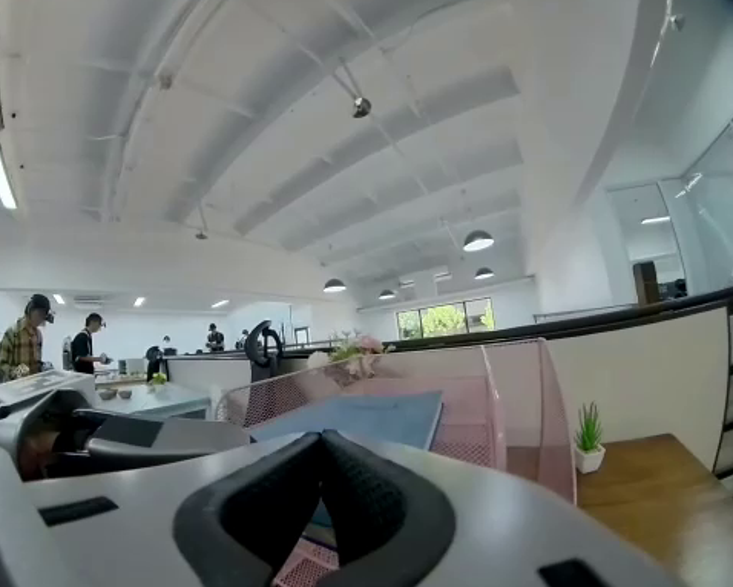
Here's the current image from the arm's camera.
[request] Estimate the distance between the camera and the point at <183, 141>.
[reply] Depth: 6.7 feet.
[request] Say how far the point at <511, 186> is from the organizer at pixel <509, 403>.
[reply] Around 15.5 feet, point to point.
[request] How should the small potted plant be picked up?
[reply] Grip it gently by its white pot, keeping it upright and avoiding the leaves.
[request] In terms of depth, which comes first from the camera: the point at <433, 189> or the organizer at pixel <509, 403>?
[reply] Looks like the organizer at pixel <509, 403>.
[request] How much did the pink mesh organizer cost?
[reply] Can't tell from the photo.
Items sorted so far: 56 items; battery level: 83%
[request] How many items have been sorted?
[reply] 56 items.
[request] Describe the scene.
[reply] A gripper with dark fingers is in the foreground of a bright room with a white, ribbed ceiling and hanging lamps. Just beyond it are a pink mesh organizer holding something flat and blue, and a small potted plant on a wooden surface. Several people stand in the background on the left, and a window shows greenery outside.
